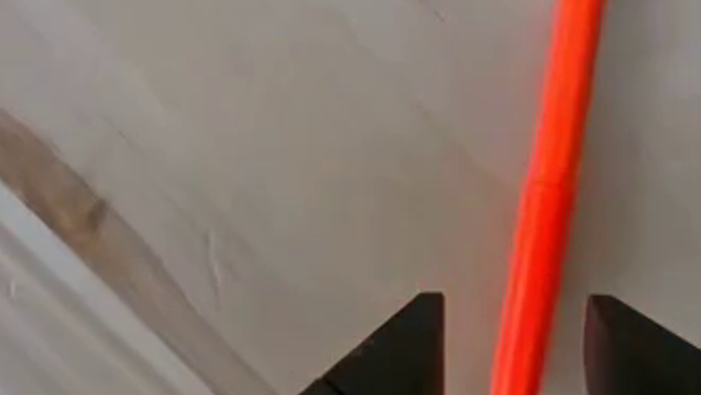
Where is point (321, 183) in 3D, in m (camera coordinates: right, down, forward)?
(-0.006, -0.003, 0.168)

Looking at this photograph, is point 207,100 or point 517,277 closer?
point 517,277

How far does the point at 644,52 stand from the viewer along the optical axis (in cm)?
14.8

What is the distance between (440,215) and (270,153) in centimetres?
4.3

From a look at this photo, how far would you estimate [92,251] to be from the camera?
7.19 inches

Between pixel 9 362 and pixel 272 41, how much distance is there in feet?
0.355

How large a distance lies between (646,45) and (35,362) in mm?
171

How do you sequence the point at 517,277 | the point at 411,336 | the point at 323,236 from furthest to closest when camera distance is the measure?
the point at 323,236
the point at 517,277
the point at 411,336

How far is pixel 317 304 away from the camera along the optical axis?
0.173m

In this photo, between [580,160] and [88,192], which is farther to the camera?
[88,192]

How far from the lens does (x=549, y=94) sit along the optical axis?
0.477 feet

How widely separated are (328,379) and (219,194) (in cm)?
10.3

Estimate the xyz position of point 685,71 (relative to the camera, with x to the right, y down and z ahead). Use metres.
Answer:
(0.076, -0.029, 0.147)

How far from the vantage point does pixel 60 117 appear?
17.9cm

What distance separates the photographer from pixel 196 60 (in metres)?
0.170

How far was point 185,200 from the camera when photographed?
6.92 inches

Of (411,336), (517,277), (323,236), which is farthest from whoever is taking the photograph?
(323,236)

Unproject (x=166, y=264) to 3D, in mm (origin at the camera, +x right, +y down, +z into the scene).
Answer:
(-44, 17, 179)

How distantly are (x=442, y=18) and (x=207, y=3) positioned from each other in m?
0.055

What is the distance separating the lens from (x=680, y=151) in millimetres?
149

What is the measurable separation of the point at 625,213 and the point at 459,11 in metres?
0.061

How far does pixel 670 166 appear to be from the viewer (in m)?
0.150
